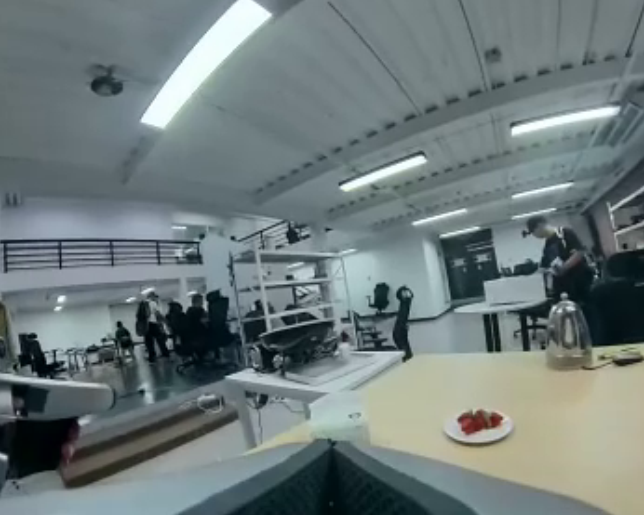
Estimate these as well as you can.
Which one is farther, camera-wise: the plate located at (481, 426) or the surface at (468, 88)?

The more distant is the surface at (468, 88).

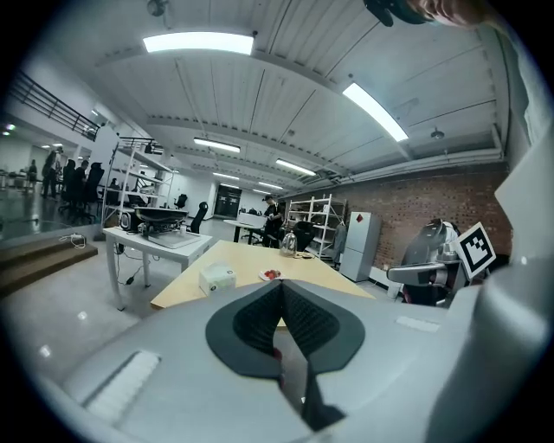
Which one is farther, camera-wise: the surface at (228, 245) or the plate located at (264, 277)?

The more distant is the surface at (228, 245).

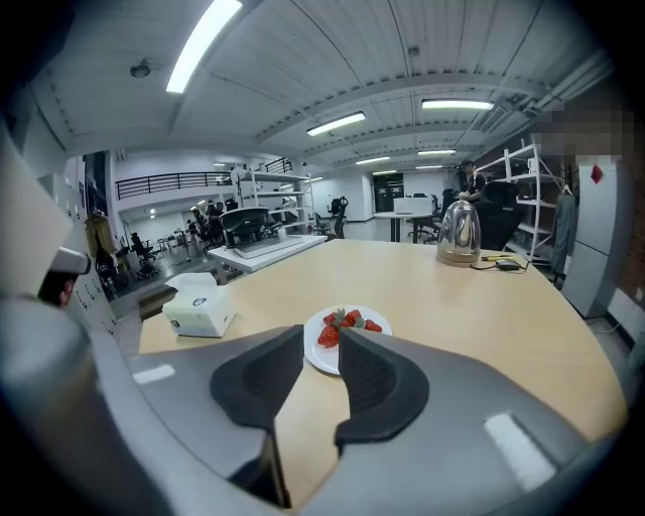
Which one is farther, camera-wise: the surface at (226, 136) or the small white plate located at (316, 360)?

The more distant is the surface at (226, 136).

